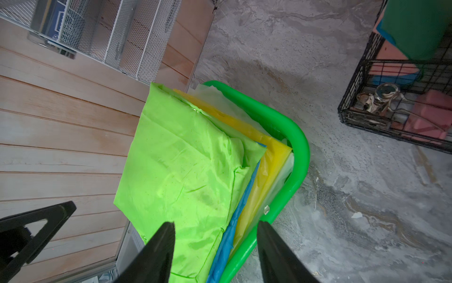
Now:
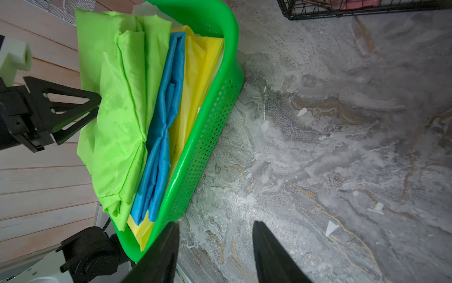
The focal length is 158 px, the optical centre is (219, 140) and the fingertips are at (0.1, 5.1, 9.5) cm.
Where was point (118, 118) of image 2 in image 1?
[202, 212]
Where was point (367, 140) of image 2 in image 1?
[429, 267]
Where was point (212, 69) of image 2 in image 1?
[279, 173]
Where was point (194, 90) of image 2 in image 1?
[261, 188]
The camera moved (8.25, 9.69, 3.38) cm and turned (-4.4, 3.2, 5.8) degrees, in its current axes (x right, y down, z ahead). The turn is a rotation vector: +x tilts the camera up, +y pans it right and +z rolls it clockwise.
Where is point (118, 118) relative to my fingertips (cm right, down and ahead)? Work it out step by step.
Same point in image 1: (202, 212)
Lens distortion: small, but non-square pixels can throw off triangulation
Depth by eye ≈ 18.7 cm
Right of the camera ≈ -11.9 cm
Down from the camera ≈ -2.4 cm
Offset = (right, down, depth) − fingertips = (-11.9, -2.4, 18.7) − (0.1, 5.1, 9.5) = (-12.0, -7.5, 9.2) cm
Between the fingers? no
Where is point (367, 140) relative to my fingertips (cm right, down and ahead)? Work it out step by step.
Same point in image 1: (429, 267)
Lens distortion: small, but non-square pixels can throw off triangulation
Depth by eye ≈ 17.0 cm
Right of the camera = (x − centre x) × depth ÷ focal length = (367 − 219) × 17.0 ÷ 158 = 15.9 cm
Down from the camera = (y − centre y) × depth ÷ focal length = (140 − 140) × 17.0 ÷ 158 = 0.0 cm
Offset = (right, down, depth) − fingertips = (15.9, 0.0, 17.0) − (0.1, 5.1, 9.5) = (15.8, -5.1, 7.5) cm
Between the fingers? no
